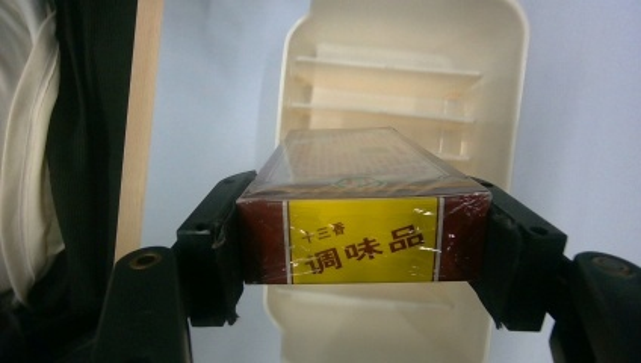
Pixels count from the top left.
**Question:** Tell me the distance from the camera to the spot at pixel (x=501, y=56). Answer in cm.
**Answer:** Approx. 27.2cm

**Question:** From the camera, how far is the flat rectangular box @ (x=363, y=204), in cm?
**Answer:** Approx. 7.5cm

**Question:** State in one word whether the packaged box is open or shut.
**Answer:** Shut

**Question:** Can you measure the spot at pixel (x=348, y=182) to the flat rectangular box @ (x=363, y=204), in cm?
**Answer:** Approx. 1.3cm

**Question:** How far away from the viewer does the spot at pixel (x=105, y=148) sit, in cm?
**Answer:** Approx. 31.2cm

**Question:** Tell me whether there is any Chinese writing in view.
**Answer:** Yes, there is.

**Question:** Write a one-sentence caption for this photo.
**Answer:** A black gripper holds a plastic-wrapped box of Chinese seasoning above a cream plastic tray.

